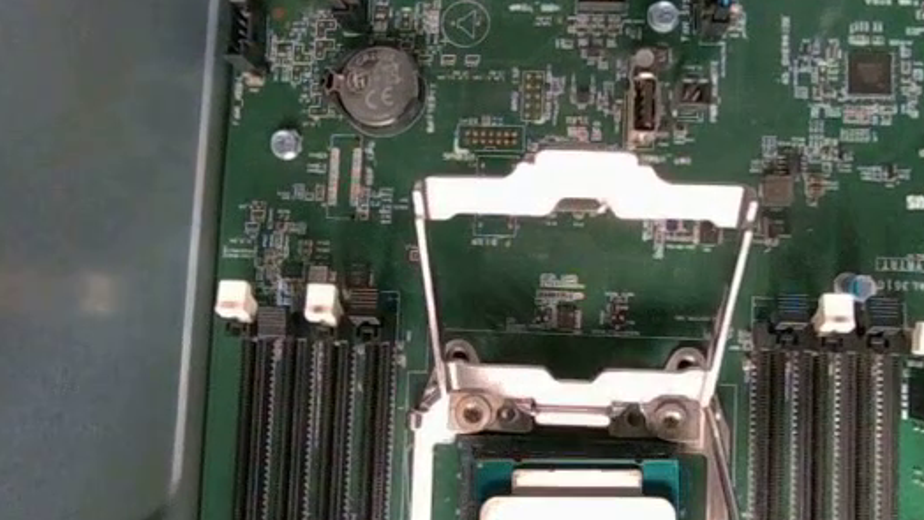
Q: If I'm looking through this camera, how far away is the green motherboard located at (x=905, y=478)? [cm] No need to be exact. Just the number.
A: 16
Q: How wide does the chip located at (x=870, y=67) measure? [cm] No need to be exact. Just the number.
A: 1
